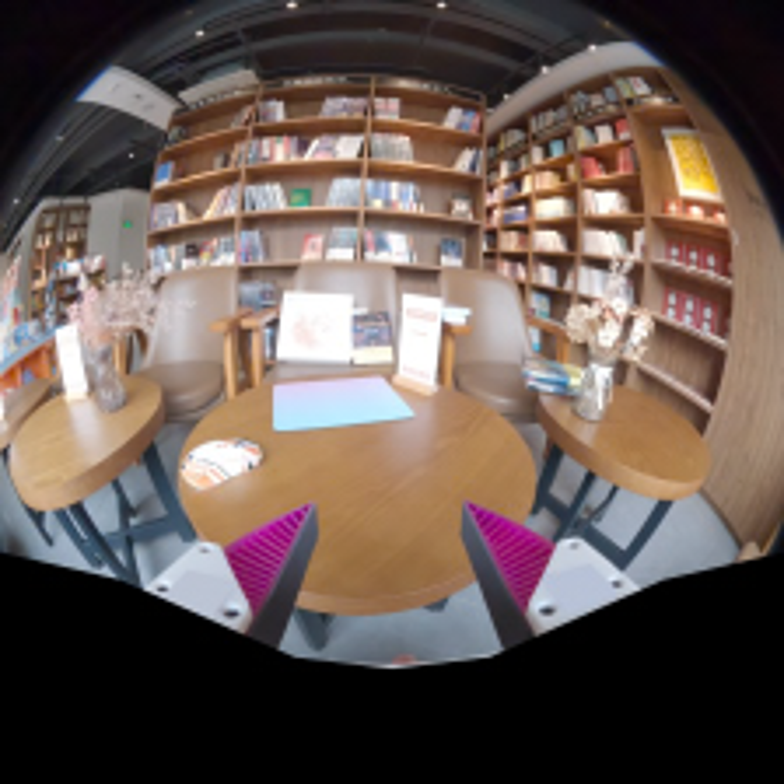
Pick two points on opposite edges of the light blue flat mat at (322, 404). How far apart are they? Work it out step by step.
Real span ≈ 27.0 cm
Edges: (274, 404), (407, 404)
Span in the image = 407 - 274 = 133 px
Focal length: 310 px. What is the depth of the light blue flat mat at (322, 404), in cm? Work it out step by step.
Depth = focal length · real span / span in the image = 310 · 27.0 / 133 = 62.9 cm
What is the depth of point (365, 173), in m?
1.662
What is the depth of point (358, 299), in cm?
122.7
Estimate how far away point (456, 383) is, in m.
1.110
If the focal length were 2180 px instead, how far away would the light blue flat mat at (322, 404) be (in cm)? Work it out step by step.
Depth = focal length · real span / span in the image = 2180 · 27.0 / 133 = 442.6 cm
